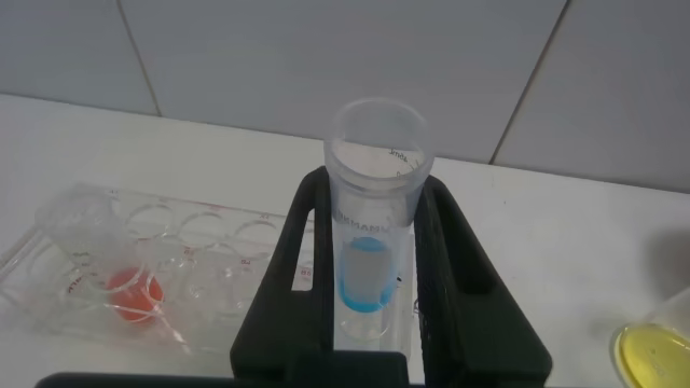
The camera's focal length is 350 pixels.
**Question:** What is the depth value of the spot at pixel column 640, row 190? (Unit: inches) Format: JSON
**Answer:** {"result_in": 15}

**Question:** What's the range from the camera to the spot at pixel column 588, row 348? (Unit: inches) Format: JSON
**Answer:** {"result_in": 10}

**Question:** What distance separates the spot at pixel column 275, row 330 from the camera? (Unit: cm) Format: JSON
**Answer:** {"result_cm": 7}

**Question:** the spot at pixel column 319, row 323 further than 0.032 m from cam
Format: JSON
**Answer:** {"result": true}

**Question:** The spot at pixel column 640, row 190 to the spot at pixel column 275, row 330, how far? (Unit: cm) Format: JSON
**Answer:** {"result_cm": 47}

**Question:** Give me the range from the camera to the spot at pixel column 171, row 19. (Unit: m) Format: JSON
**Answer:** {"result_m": 0.34}

